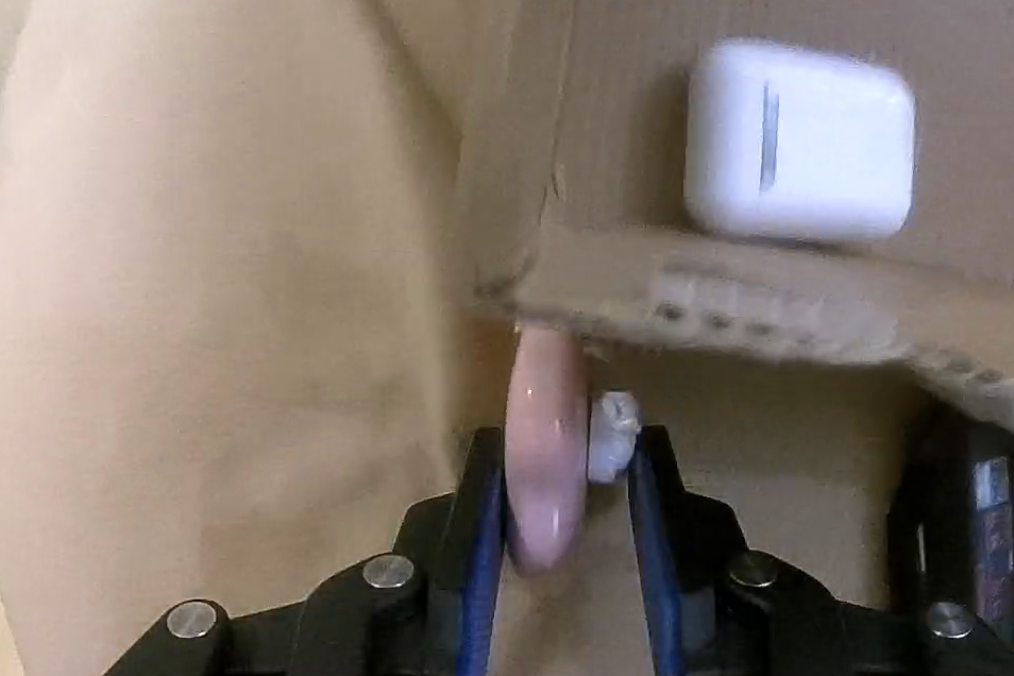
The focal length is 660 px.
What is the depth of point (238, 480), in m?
0.128
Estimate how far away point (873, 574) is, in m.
0.132
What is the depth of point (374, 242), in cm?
13.7
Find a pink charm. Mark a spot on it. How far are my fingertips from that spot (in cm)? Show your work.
Where the fingertips would meet: at (566, 445), depth: about 13.1 cm
Pink charm: at (541, 476), depth: about 9.8 cm
Ahead = object depth - fingertip depth = 9.8 - 13.1 = -3.3 cm
Right of the fingertips: about -0.4 cm
Down from the fingertips: about -0.4 cm
Distance = sqrt(ahead^2 + right^2 + down^2) = sqrt((-3.3)^2 + (-0.4)^2 + (-0.4)^2) = 3.3 cm
